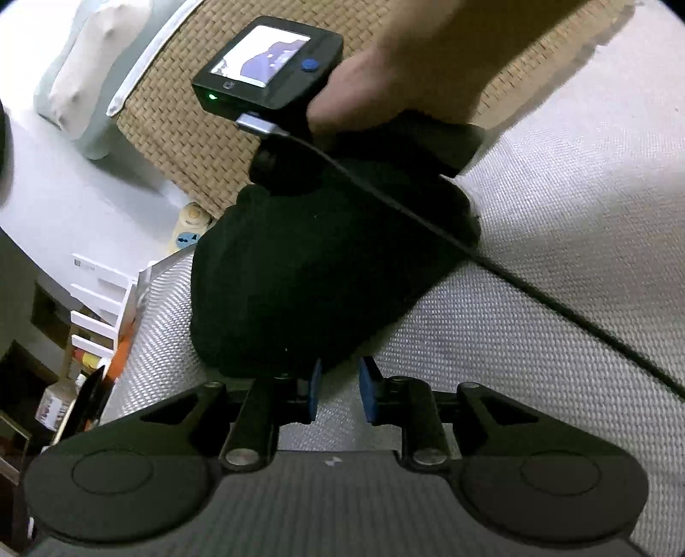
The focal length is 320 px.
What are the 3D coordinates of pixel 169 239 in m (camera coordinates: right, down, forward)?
(-0.260, -0.071, 0.437)

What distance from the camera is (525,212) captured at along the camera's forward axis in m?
0.212

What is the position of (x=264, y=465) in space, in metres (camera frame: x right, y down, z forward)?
(-0.015, 0.038, 0.058)

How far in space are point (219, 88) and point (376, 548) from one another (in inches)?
8.19

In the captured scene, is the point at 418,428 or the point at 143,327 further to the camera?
the point at 143,327

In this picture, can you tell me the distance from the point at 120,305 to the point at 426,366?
48.3cm

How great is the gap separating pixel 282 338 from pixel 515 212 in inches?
7.88

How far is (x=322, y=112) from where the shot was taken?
6.07 inches

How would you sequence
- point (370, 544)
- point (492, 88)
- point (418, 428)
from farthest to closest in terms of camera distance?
point (492, 88), point (418, 428), point (370, 544)

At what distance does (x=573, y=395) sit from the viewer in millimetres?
119

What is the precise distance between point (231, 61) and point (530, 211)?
0.237m

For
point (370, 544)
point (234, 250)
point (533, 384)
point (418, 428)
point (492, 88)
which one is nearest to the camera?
point (370, 544)

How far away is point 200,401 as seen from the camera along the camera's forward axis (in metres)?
0.081

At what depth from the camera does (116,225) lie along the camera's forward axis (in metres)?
0.401

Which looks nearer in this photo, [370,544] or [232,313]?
[370,544]

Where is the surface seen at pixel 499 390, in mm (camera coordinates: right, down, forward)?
(91, 59, 154)

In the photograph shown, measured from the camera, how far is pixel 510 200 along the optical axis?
0.755 ft

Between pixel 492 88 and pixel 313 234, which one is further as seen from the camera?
pixel 492 88

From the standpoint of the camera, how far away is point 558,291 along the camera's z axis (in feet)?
0.521

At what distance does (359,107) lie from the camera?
144 mm

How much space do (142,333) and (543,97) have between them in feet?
1.581

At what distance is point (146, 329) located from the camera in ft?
0.782

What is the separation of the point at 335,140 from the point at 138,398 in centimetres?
20.5
